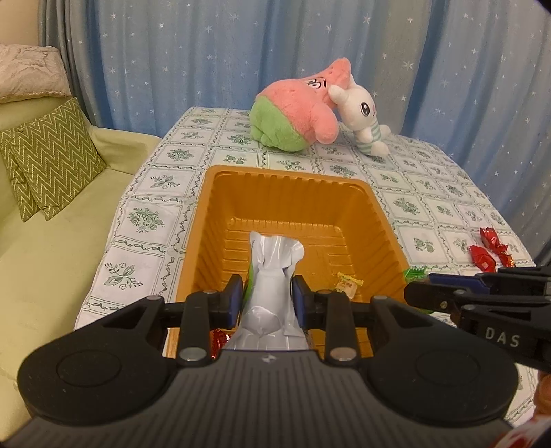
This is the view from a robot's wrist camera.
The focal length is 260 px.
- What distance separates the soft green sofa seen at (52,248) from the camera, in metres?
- 0.613m
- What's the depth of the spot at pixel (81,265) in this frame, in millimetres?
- 607mm
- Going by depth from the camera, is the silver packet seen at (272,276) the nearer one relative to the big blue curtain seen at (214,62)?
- yes
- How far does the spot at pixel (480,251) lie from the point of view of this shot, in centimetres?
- 31.9cm
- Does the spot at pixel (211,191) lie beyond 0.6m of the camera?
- no
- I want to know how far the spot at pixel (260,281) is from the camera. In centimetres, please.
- 14.2cm
